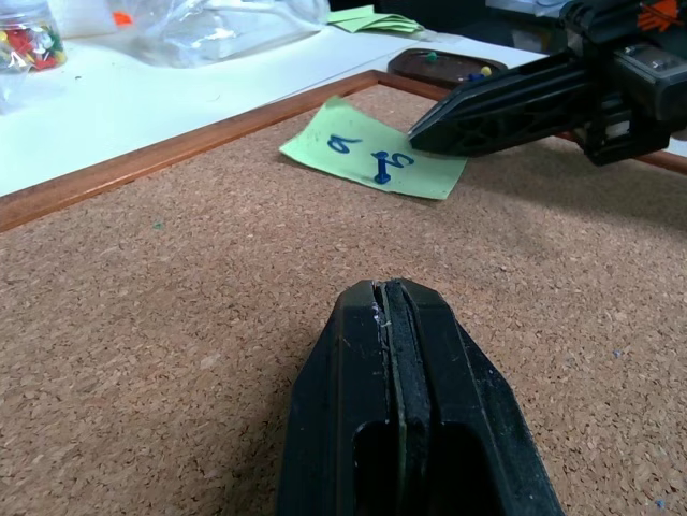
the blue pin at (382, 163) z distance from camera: 19.1cm
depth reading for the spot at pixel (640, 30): 15.3cm
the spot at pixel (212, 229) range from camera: 15.1cm
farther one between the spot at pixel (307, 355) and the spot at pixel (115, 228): The spot at pixel (115, 228)
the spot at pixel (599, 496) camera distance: 8.9cm
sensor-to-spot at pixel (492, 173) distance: 19.9cm
